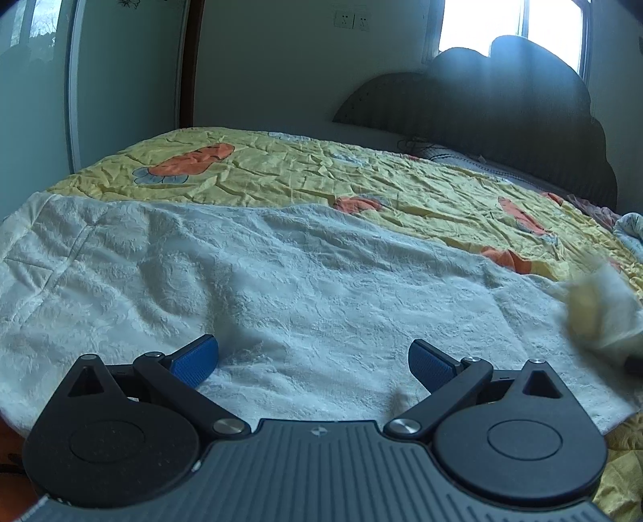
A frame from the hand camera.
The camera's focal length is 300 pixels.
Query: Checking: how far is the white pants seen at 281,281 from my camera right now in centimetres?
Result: 19.4
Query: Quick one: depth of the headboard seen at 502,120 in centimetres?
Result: 118.5
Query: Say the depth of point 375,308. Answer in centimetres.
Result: 19.0
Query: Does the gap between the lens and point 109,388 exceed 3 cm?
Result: Yes.
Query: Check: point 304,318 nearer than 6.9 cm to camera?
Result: No.
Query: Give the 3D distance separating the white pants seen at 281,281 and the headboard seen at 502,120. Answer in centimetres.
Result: 159.0
